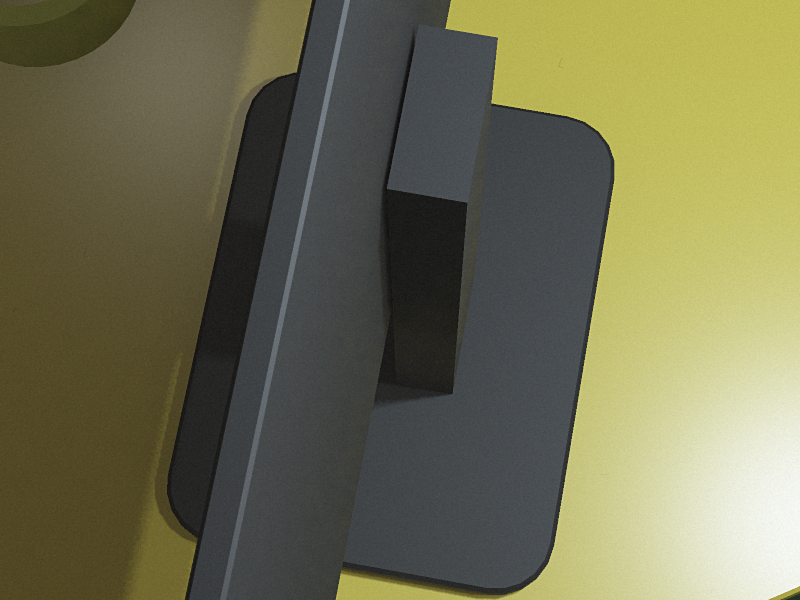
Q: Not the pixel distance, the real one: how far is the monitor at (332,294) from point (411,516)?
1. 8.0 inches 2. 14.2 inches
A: 2
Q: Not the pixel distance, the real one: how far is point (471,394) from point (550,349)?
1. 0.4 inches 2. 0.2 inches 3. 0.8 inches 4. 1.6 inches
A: 4
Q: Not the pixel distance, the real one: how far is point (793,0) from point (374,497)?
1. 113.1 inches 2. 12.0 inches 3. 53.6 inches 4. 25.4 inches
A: 2
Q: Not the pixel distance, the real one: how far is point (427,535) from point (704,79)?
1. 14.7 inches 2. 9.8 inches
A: 2
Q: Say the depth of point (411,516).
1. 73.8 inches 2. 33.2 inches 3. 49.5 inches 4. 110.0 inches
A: 2
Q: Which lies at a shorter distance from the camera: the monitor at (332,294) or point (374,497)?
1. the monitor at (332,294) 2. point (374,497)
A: 1
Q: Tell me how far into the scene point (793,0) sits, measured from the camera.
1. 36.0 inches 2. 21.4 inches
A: 1
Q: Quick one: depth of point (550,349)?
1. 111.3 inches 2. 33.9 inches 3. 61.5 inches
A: 2
